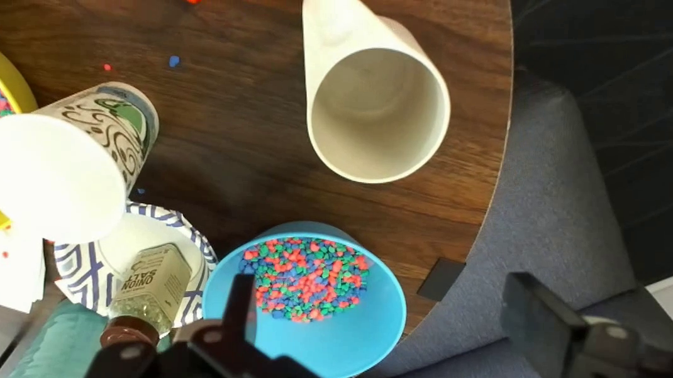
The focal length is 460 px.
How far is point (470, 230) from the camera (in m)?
0.41
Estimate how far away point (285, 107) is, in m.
0.36
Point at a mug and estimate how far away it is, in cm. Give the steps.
Pixel: (61, 156)
Edges: (54, 102), (99, 238)
Apparent size = √((99 − 54)² + (238 − 102)²) = 143 px
Actual size ≈ 8.7 cm
Depth = focal length × actual size ÷ apparent size = 460 × 8.7 ÷ 143 = 28.0 cm
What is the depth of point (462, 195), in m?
0.40
